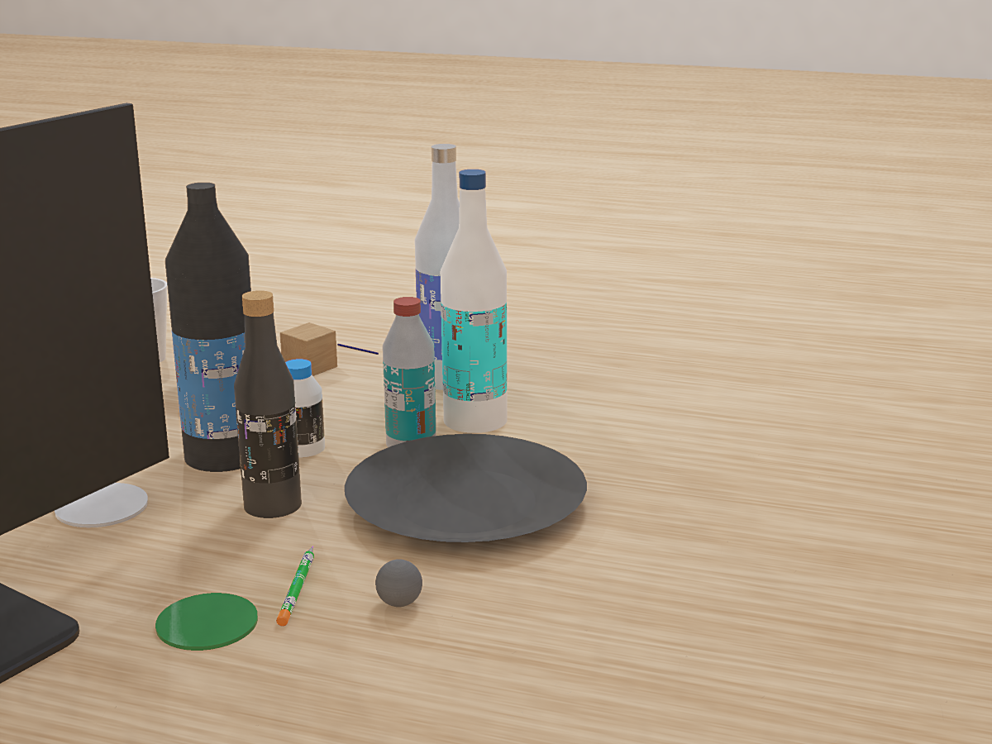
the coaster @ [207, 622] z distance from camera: 1.23m
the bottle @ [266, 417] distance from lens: 1.38m
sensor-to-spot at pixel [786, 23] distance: 3.90m
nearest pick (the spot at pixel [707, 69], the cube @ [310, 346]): the cube @ [310, 346]
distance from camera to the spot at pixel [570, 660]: 1.18m
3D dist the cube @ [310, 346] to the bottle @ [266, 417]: 0.40m
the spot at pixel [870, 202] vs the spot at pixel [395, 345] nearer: the spot at pixel [395, 345]
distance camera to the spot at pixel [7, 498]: 1.21m
